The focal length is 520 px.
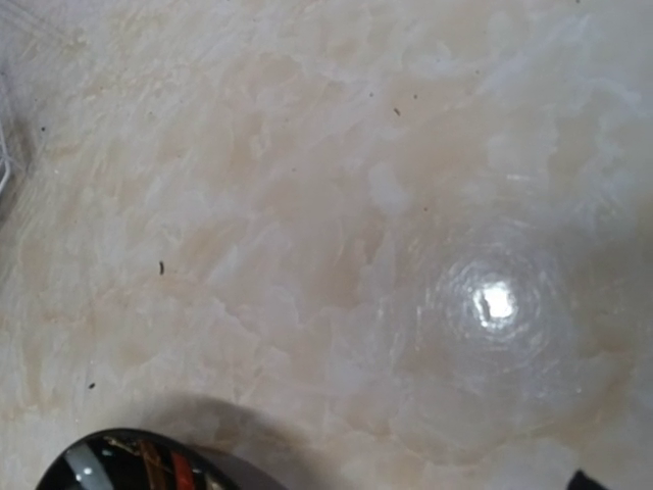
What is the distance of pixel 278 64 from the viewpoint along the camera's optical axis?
0.26m

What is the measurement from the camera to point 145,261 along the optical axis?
277 mm

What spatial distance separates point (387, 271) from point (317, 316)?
34mm

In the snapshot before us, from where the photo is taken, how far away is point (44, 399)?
0.30 m

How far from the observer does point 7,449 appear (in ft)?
1.04

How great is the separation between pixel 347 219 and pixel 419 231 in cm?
3.3

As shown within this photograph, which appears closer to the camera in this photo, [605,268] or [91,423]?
[605,268]

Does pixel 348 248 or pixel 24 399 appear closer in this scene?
pixel 348 248

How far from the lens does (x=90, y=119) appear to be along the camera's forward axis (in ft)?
1.20

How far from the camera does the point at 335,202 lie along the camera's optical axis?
0.22 m

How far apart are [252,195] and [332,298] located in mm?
71

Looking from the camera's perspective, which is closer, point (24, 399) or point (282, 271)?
point (282, 271)

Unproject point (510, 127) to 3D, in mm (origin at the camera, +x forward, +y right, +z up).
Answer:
(181, 69, 43)

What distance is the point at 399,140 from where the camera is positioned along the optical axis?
0.21 meters

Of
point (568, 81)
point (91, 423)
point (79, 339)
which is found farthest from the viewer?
point (79, 339)

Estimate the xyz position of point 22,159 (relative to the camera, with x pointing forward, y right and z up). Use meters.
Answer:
(0.424, -0.267, 0.076)

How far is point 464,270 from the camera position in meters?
0.18

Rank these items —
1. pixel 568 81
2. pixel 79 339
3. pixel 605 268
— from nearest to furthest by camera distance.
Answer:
pixel 605 268 < pixel 568 81 < pixel 79 339

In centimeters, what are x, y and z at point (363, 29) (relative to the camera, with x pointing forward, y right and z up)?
(23.5, 2.0, 10.2)

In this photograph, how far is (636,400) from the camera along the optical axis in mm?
135

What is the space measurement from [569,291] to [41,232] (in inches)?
13.99

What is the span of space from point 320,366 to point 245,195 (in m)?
0.09

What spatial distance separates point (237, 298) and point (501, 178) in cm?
12.4
